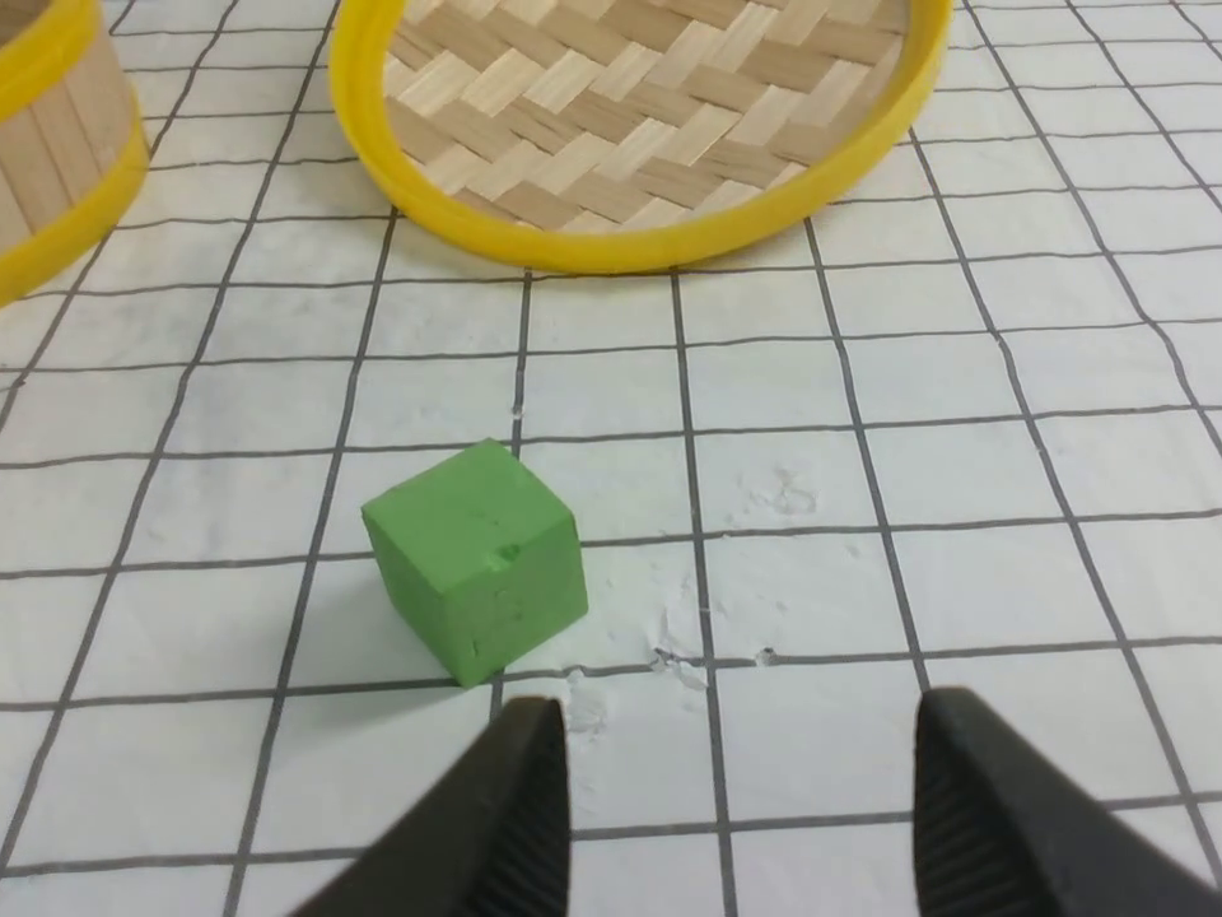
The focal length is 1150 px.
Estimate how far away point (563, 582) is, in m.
0.257
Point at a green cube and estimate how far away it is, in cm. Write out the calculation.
Pixel: (472, 530)
Endpoints: (425, 471), (538, 643)
Apparent size = sqrt((538 - 425)^2 + (643 - 471)^2) = 206 px
Actual size: about 4.6 cm
Depth = focal length * actual size / apparent size = 1150 * 4.6 / 206 = 25.7 cm
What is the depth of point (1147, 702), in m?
0.251
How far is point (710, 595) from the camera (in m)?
0.275
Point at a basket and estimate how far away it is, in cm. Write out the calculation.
Pixel: (597, 135)
Endpoints: (348, 136), (900, 136)
Apparent size = 900 - 348 = 552 px
Actual size: about 18.5 cm
Depth = focal length * actual size / apparent size = 1150 * 18.5 / 552 = 38.5 cm
